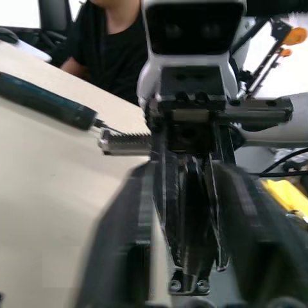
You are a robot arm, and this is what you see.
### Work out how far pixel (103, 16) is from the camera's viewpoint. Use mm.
approximately 881 mm

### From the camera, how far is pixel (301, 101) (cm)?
approximately 28.4 cm

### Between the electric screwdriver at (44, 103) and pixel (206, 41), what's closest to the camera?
pixel (206, 41)

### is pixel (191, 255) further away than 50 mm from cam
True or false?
true

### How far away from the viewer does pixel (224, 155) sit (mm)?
approximately 119 mm

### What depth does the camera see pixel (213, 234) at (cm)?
approximately 10.0 cm

